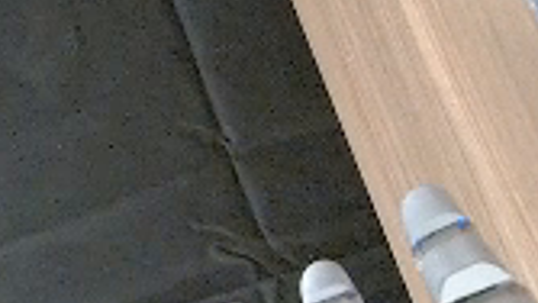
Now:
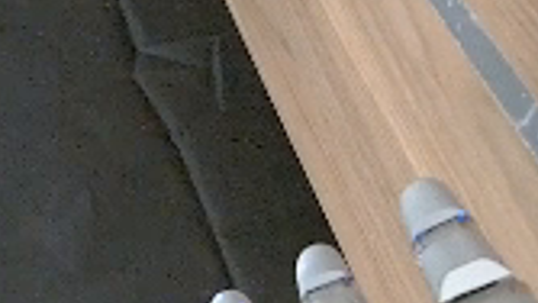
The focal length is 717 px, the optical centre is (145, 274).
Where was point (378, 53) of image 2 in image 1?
out of view
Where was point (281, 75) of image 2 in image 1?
out of view
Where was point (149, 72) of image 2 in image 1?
out of view
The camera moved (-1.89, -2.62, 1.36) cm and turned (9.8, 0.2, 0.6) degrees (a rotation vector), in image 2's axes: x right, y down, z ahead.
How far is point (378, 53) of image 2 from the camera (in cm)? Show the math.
Same point in image 1: out of view, so can't triangulate
Depth by eye: about 38.8 cm
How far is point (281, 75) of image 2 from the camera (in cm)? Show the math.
Same point in image 1: out of view, so can't triangulate
Depth by eye: about 58.4 cm
